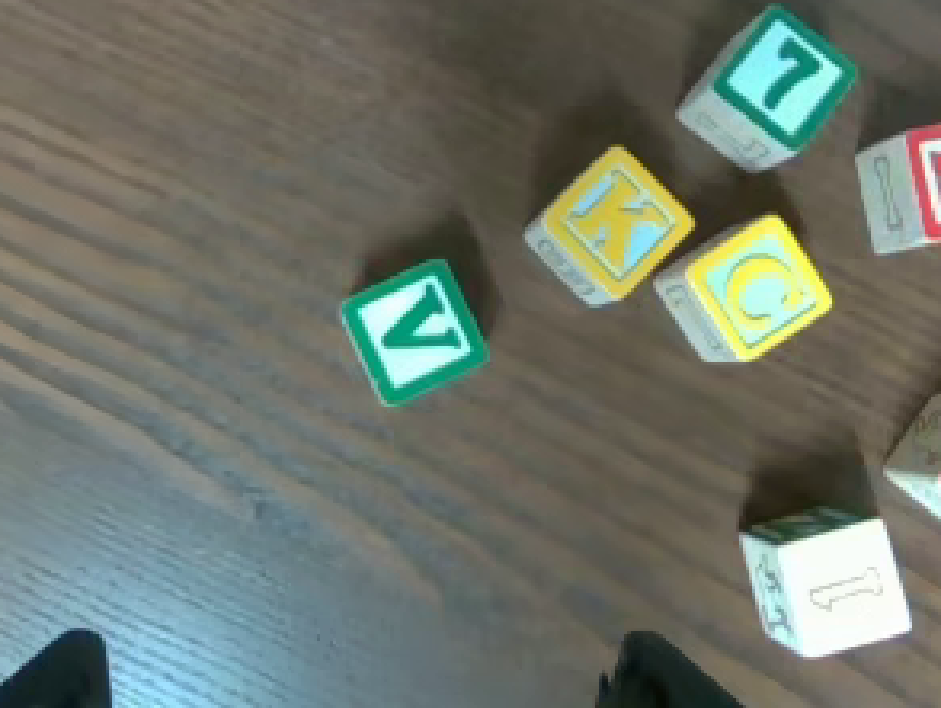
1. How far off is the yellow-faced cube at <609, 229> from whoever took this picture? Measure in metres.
Around 0.271m
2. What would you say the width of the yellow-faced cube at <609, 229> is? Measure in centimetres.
Around 3.4cm
